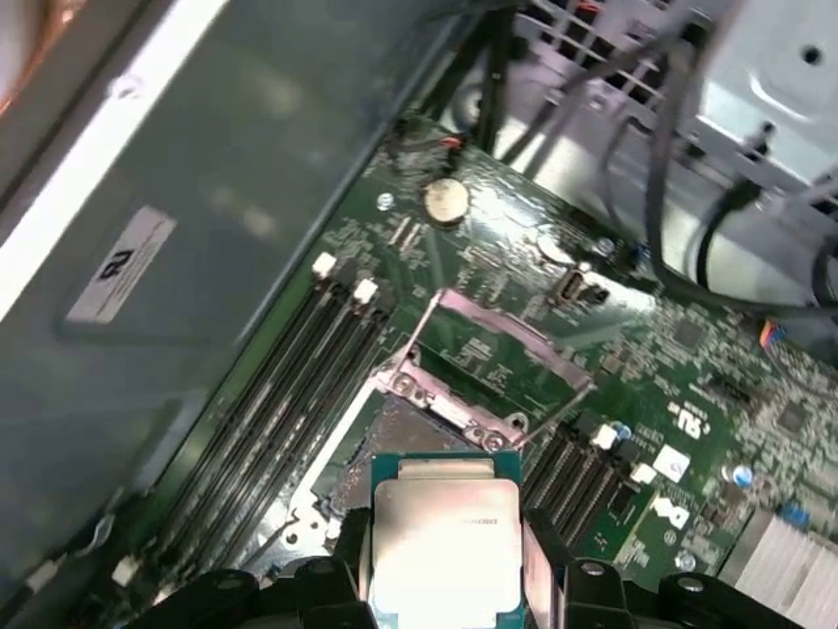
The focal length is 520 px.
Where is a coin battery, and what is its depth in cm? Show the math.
Position in the image: (445, 199)
Endpoints: (446, 178), (446, 224)
Apparent size = 224 - 178 = 46 px
Real size ≈ 2.1 cm
Distance from the camera = focal length · real size / apparent size = 520 · 2.1 / 46 = 23.7 cm
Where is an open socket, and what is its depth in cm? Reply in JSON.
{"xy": [394, 430], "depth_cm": 22.4}
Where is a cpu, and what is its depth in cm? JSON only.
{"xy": [445, 531], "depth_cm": 14.9}
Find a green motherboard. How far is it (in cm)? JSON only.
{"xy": [681, 355], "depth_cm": 23.1}
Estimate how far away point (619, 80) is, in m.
0.24
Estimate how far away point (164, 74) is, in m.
0.08
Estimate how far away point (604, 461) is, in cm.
21.9
